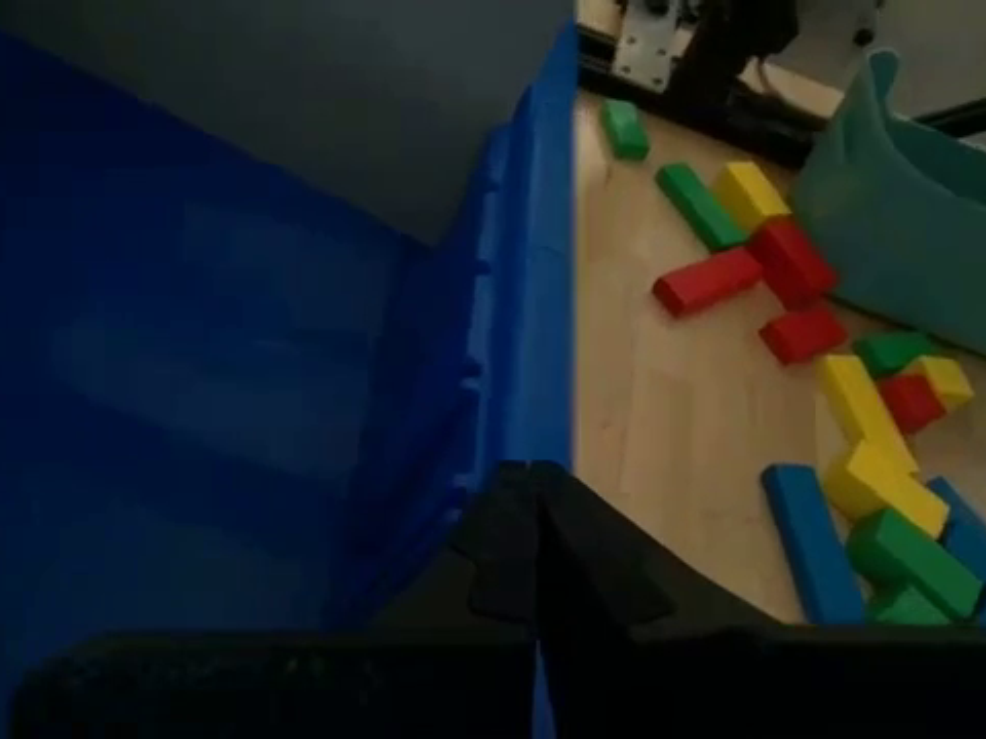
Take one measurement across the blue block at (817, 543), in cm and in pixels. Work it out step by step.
True size: about 2.8 cm
Edge pixels: (787, 554), (836, 537)
Size in the image = sqrt((836 - 787)^2 + (554 - 537)^2) = 52 px
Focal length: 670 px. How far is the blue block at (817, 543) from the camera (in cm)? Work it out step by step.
Depth = focal length * true size / size in the image = 670 * 2.8 / 52 = 36.1 cm
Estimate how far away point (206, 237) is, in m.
0.273
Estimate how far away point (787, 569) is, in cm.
34.2
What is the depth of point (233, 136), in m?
0.291
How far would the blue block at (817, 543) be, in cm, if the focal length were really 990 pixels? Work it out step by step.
Depth = focal length * true size / size in the image = 990 * 2.8 / 52 = 53.3 cm
